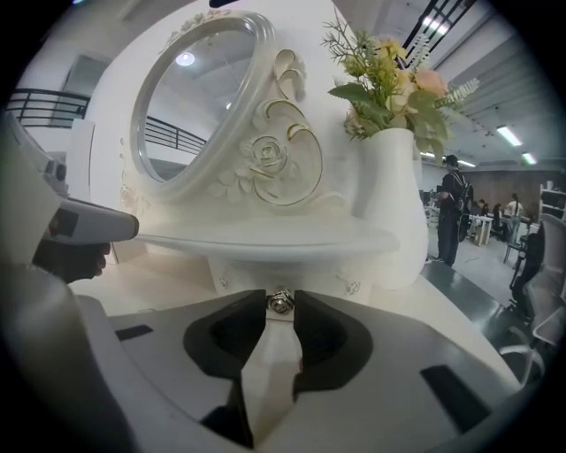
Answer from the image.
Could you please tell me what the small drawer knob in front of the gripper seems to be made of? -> Shiny metal
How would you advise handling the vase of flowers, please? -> Please hold it gently around the body and keep it upright so that the flowers don't fall out.
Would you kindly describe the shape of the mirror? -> The mirror is oval.
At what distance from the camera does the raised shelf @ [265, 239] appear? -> About 10.1 cm.
